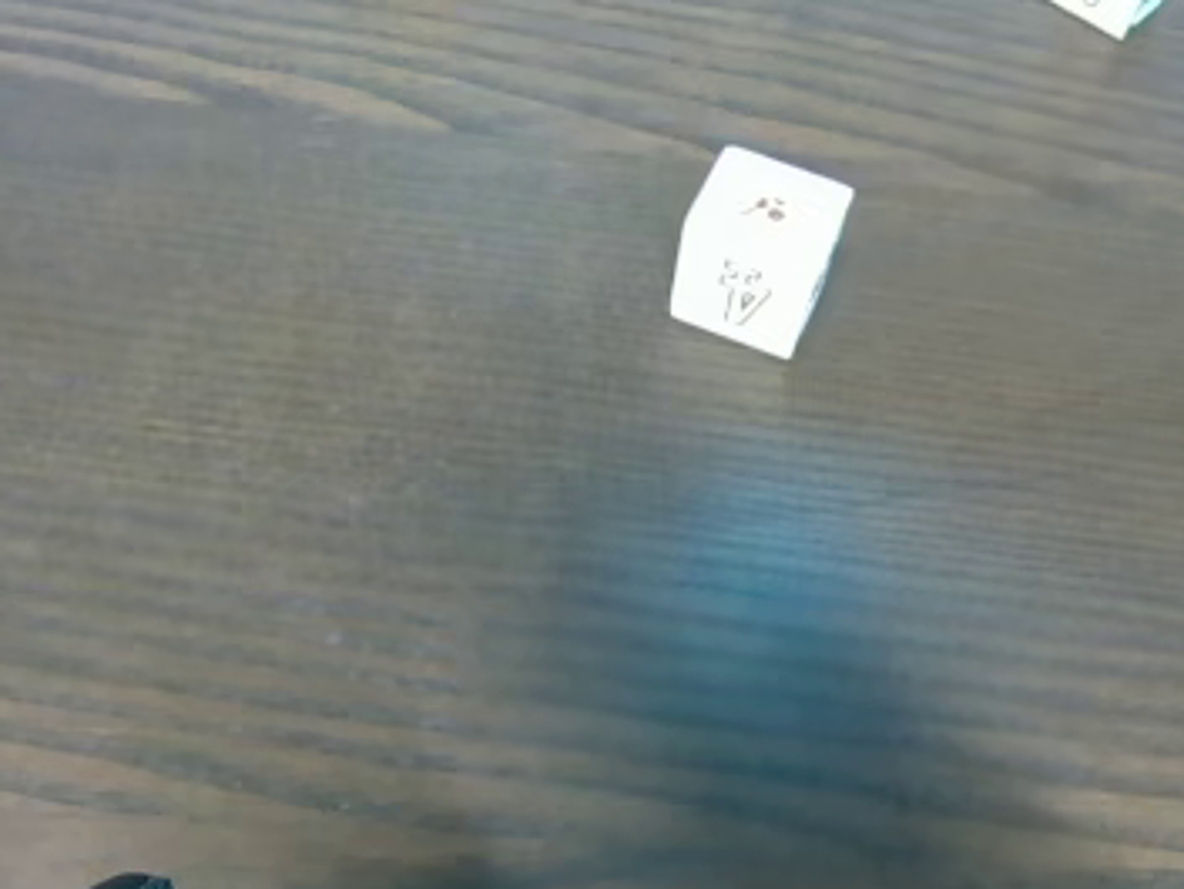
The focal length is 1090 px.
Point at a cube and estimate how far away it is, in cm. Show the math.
Pixel: (773, 209)
Edge pixels: (724, 334), (784, 167)
Apparent size = sqrt((784 - 724)^2 + (334 - 167)^2) = 177 px
Actual size ≈ 3.8 cm
Distance = focal length * actual size / apparent size = 1090 * 3.8 / 177 = 23.4 cm
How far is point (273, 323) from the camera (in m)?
0.238
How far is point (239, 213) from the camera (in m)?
0.254
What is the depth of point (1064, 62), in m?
0.328
